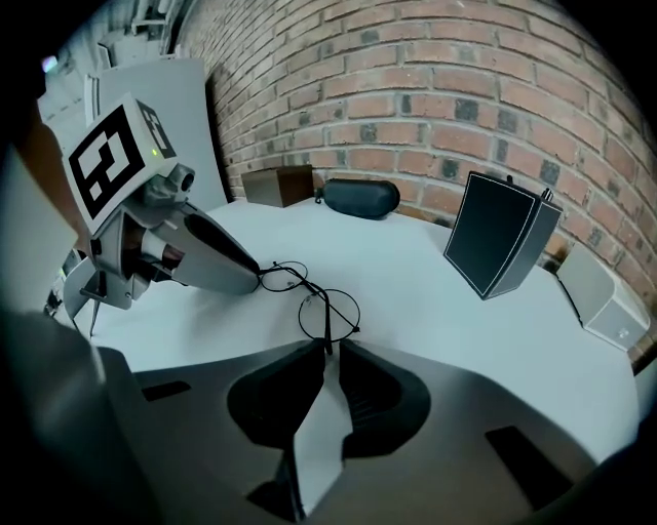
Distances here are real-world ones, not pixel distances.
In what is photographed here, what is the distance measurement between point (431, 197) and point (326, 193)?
0.22m

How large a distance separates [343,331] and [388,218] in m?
0.25

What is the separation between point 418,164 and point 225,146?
0.90m

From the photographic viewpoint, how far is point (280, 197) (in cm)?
36.4

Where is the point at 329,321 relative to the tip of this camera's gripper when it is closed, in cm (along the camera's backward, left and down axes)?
(-2.4, -0.5, -0.2)

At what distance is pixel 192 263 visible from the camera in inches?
3.67

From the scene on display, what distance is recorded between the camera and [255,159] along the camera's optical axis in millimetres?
522

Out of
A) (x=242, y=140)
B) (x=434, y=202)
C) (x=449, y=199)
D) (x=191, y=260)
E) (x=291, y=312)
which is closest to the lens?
(x=191, y=260)

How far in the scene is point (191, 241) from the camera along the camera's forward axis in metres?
0.09

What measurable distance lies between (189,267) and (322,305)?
0.12m

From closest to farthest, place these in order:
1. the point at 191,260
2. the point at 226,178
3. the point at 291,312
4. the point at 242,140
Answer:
the point at 191,260
the point at 291,312
the point at 242,140
the point at 226,178

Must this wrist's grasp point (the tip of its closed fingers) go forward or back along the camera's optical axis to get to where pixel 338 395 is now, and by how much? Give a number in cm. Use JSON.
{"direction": "back", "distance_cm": 2.1}

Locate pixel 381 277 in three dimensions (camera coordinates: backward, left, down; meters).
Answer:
(-0.171, -0.057, 0.016)

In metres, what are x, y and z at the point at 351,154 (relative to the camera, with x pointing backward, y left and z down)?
(-0.324, -0.048, -0.262)

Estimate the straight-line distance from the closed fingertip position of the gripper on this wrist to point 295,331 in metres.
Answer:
0.03

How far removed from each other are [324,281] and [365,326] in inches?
2.67

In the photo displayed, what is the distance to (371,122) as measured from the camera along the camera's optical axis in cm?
25.7

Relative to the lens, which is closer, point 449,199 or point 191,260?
point 191,260

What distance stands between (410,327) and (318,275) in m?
0.11

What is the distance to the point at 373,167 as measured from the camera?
0.31 m

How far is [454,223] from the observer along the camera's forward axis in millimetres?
271

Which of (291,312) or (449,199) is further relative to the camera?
(449,199)

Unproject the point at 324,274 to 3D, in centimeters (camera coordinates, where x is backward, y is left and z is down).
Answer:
(-18.0, 0.8, 1.3)

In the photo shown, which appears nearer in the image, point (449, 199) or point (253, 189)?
point (449, 199)

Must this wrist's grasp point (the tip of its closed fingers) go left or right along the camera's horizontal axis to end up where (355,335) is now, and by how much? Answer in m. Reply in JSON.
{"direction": "right", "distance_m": 0.027}

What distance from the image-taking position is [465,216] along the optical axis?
5.63 inches

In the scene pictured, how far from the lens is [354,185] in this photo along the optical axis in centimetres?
27.8
